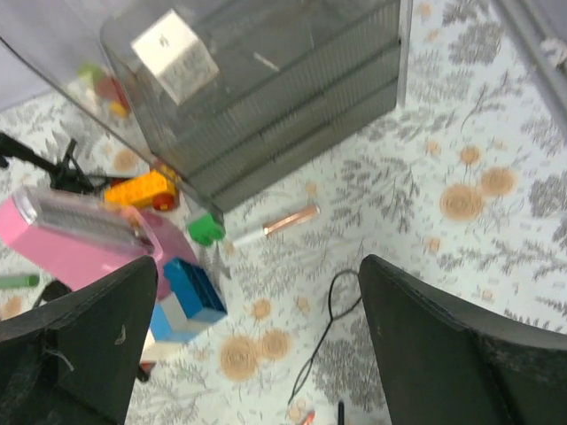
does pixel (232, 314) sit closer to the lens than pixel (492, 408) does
Nope
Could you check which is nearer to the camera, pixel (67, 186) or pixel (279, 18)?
pixel (279, 18)
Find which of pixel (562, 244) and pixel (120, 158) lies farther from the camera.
pixel (120, 158)
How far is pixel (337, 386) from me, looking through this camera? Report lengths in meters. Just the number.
0.369
